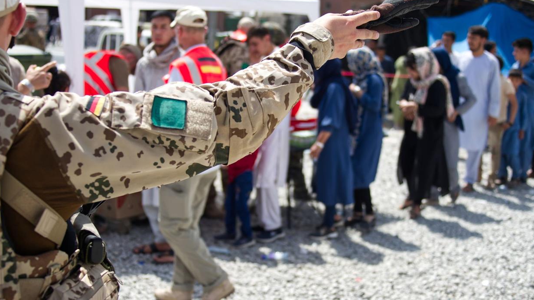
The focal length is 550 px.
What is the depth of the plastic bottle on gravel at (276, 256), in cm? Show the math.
Endpoints: (261, 256), (288, 256)
Real size ~ 24.5 cm
Apparent size = 288 - 261 = 27 px
Depth = focal length * real size / apparent size = 550 * 24.5 / 27 = 499.1 cm
